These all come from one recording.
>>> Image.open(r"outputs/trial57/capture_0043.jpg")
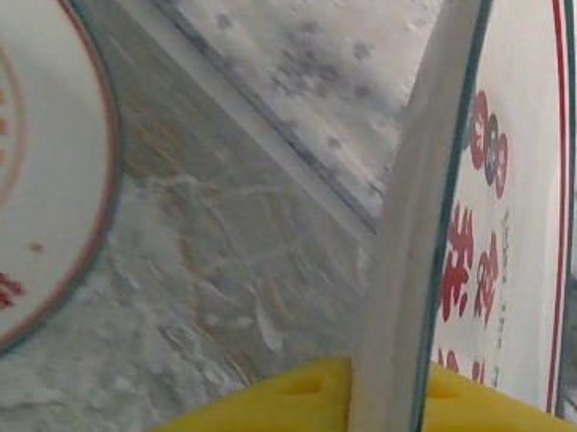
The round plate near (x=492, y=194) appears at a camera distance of 5.7 inches.
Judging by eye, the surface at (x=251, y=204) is 15.3 inches from the camera.
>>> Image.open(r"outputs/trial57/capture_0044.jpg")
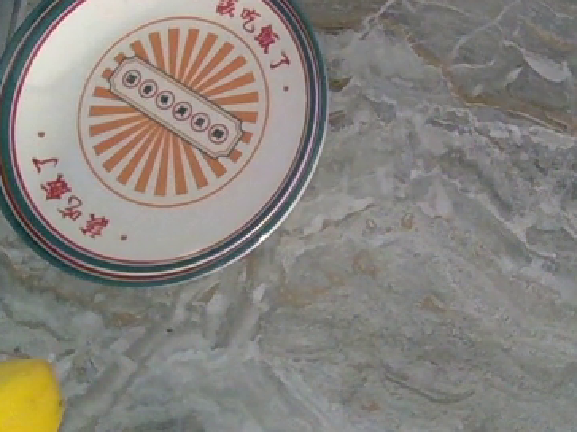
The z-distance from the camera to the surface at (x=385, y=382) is 13.3 inches.
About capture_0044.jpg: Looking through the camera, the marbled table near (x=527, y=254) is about 13.0 inches away.
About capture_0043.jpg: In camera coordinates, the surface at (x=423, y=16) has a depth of 13.4 inches.
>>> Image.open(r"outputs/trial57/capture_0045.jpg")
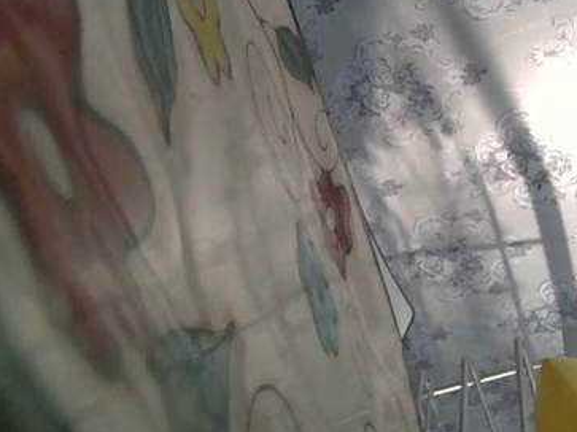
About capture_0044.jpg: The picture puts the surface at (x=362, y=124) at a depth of 14.2 inches.
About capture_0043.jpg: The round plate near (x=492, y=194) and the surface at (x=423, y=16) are 8.8 inches apart.
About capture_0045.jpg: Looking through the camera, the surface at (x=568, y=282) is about 14.6 inches away.
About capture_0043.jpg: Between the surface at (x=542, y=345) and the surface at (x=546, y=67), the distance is 3.7 inches.
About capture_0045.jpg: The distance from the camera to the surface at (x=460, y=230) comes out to 14.8 inches.
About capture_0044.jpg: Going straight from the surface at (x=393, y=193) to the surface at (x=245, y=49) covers 4.6 inches.
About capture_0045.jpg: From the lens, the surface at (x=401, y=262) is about 15.8 inches away.
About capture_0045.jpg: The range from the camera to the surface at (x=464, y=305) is 15.9 inches.
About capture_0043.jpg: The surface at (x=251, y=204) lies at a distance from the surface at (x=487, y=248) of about 9.8 inches.
